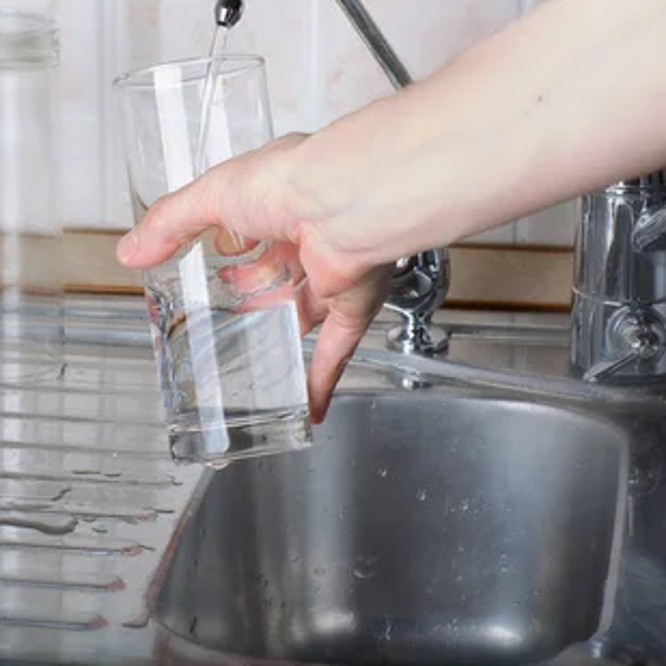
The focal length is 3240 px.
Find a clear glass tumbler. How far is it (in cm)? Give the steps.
Position in the image: (205, 281)
Opposite edges: (184, 61), (240, 458)
Size in pixels = √((240 − 184)² + (458 − 61)²) = 401 px
True size ≈ 16.0 cm
Distance = focal length × true size ÷ size in pixels = 3240 × 16.0 ÷ 401 = 129.3 cm
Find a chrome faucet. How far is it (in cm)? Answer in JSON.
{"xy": [410, 272], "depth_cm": 150.3}
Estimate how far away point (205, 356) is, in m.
1.288
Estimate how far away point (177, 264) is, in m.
1.276
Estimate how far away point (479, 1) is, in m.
1.550
